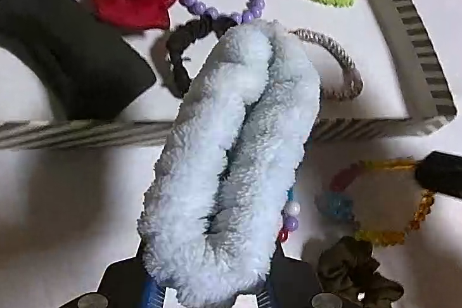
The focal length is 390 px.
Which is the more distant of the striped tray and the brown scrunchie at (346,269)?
the striped tray
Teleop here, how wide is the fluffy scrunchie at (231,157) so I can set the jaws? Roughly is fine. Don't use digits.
three centimetres
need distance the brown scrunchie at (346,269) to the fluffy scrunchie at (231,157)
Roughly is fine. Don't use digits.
fourteen centimetres
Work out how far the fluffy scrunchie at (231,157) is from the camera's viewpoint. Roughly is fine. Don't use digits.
ten centimetres
